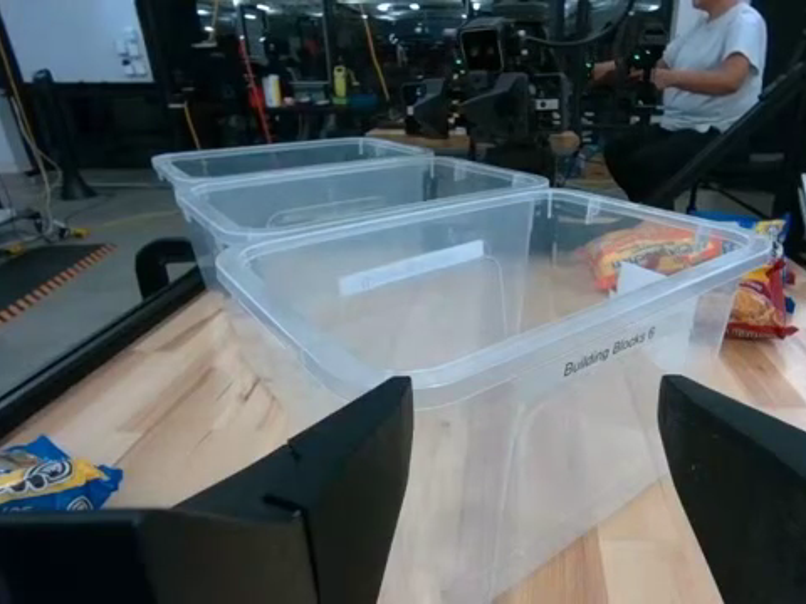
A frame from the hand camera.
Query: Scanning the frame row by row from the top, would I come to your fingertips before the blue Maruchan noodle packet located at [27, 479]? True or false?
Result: True
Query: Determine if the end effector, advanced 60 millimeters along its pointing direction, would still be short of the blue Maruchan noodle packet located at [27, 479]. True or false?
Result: True
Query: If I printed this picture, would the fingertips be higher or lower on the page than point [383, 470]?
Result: Higher
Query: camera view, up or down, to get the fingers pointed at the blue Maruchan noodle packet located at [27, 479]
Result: Down
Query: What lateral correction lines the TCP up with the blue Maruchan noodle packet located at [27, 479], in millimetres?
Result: 250 millimeters to the left
